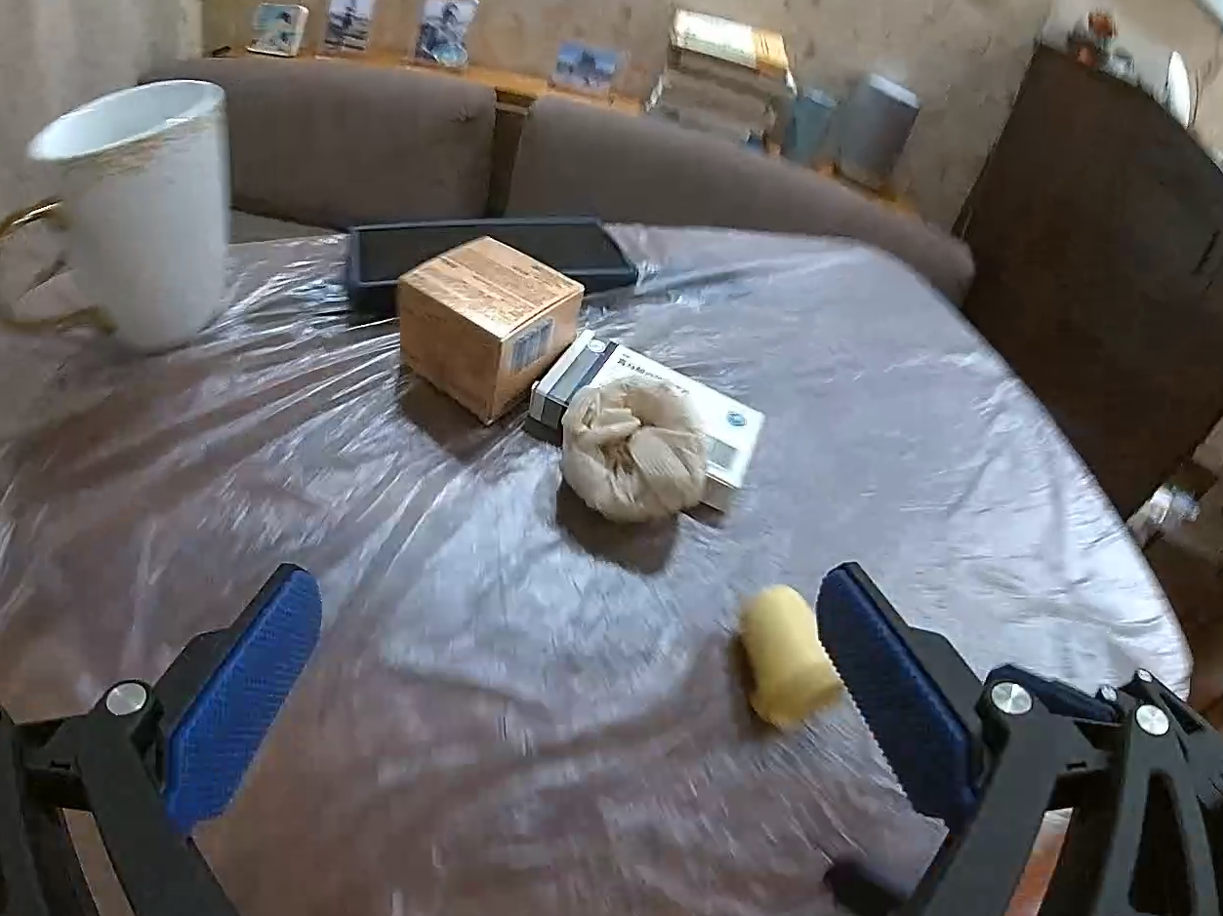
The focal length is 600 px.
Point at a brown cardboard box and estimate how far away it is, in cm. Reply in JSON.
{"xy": [487, 316], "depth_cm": 22.9}
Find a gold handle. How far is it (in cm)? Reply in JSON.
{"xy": [92, 316], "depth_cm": 20.9}
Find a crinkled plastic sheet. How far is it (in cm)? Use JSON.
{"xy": [514, 810], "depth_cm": 14.8}
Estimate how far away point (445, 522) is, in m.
0.216
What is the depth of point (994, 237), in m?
1.020
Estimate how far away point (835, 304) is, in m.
0.384
